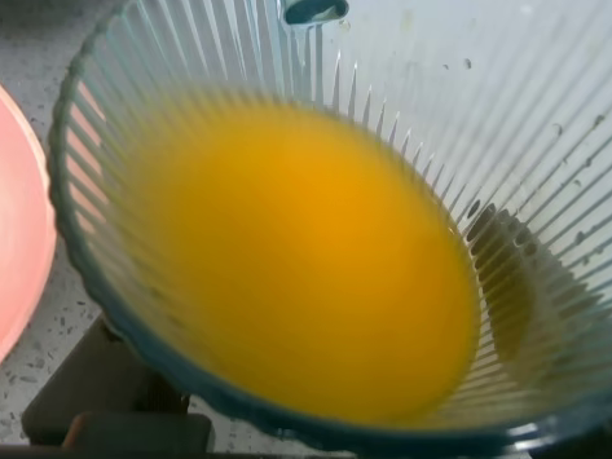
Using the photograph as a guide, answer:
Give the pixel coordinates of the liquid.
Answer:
(302, 256)

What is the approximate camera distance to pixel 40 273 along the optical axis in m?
0.12

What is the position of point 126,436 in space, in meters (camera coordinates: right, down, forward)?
(-0.027, 0.031, 0.062)

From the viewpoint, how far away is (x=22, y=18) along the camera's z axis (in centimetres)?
23.1

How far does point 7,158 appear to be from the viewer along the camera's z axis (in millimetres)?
137

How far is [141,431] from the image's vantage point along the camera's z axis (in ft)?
0.20

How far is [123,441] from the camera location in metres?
0.06

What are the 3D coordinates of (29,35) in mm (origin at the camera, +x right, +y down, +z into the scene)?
(-151, -106, 229)

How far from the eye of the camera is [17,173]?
13.5 cm

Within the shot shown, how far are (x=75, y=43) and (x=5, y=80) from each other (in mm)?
52

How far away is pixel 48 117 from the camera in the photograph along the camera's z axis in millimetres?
217

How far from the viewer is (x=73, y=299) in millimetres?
189
